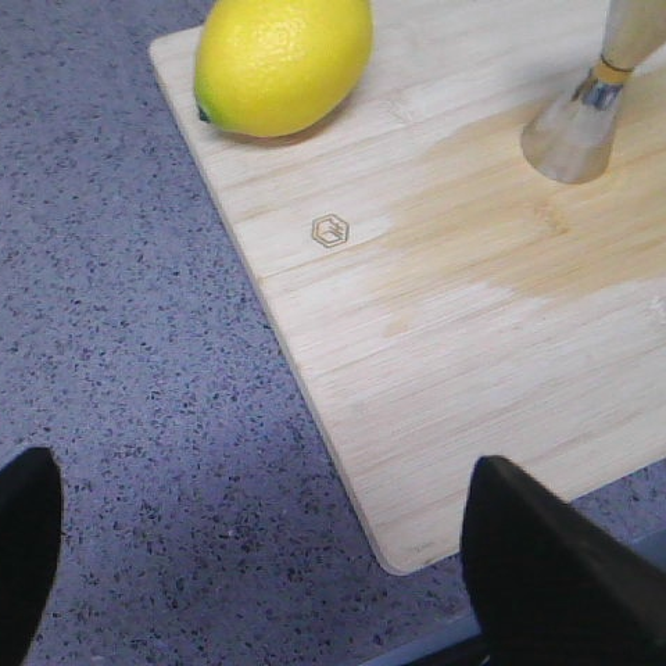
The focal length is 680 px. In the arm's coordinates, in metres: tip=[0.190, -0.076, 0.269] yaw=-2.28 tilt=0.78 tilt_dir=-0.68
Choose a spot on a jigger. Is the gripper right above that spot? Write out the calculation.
Jigger: at (568, 139)
Spot straight below the gripper: (261, 564)
Gap right in the image: about 0.131 m
Gap up in the image: about 0.178 m
Image right, in the arm's axes = (cos(yaw), sin(yaw)) = (cos(-2.28), sin(-2.28)) = (-0.651, -0.759)
Image up, in the arm's axes = (-sin(yaw), cos(yaw)) = (0.759, -0.651)
Move = gap right * image right + gap up * image up = 0.131 * (-0.651, -0.759) + 0.178 * (0.759, -0.651) = (0.050, -0.215) m
Goal = tip + move = (0.190, -0.076) + (0.050, -0.215) = (0.240, -0.291) m
Distance to move = sqrt(0.050^2 + (-0.215)^2) = 0.221 m
Lined up (within 0.02 m)? 0.221 >= 0.02, so no
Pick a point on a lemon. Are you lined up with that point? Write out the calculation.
Lemon: at (278, 63)
Spot straight below the gripper: (261, 564)
Gap right in the image: about 0.001 m
Gap up in the image: about 0.186 m
Image right, in the arm's axes = (cos(yaw), sin(yaw)) = (cos(-2.28), sin(-2.28)) = (-0.651, -0.759)
Image up, in the arm's axes = (-sin(yaw), cos(yaw)) = (0.759, -0.651)
Move = gap right * image right + gap up * image up = 0.001 * (-0.651, -0.759) + 0.186 * (0.759, -0.651) = (0.141, -0.122) m
Goal = tip + move = (0.190, -0.076) + (0.141, -0.122) = (0.331, -0.198) m
Distance to move = sqrt(0.141^2 + (-0.122)^2) = 0.186 m
Lined up (within 0.02 m)? 0.186 >= 0.02, so no
